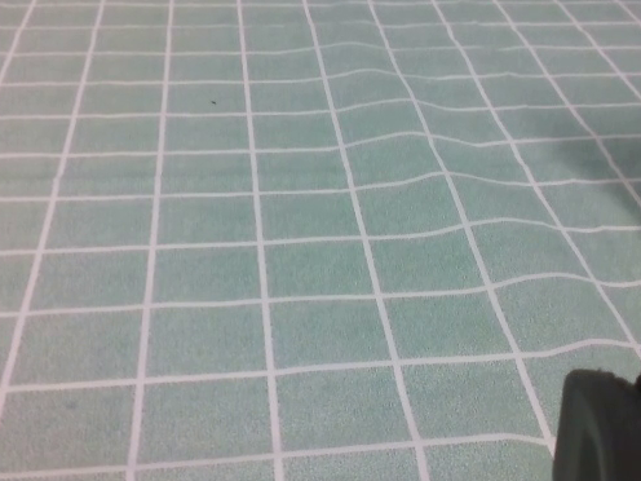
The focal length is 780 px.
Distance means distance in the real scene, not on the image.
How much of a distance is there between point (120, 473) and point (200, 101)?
251 millimetres

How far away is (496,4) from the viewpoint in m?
0.564

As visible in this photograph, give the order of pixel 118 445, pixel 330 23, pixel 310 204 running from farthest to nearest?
pixel 330 23
pixel 310 204
pixel 118 445

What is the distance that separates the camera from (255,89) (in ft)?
1.537

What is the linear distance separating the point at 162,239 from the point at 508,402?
171 millimetres

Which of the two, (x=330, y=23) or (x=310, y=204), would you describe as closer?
(x=310, y=204)

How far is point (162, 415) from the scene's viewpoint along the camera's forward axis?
28.2 cm

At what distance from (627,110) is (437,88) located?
4.29 inches

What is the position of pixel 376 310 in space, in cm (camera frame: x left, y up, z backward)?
(-2.3, -2.9, -32.4)

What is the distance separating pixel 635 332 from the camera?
31.7 cm

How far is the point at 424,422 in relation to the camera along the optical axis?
0.281 m

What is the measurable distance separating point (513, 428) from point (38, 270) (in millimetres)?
210

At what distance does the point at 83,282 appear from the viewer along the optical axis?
33.7 cm

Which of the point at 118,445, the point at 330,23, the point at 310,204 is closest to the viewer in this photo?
the point at 118,445

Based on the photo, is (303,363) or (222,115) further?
(222,115)

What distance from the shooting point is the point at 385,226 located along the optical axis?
36.9 cm

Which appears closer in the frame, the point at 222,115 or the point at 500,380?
the point at 500,380

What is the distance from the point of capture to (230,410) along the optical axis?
28.4 centimetres

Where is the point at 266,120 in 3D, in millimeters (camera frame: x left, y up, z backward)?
(30, 67, -441)

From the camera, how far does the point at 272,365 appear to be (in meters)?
0.301

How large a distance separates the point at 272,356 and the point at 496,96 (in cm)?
24.1

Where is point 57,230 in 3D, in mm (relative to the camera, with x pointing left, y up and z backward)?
(122, 4, -364)

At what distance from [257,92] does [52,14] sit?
0.179 m
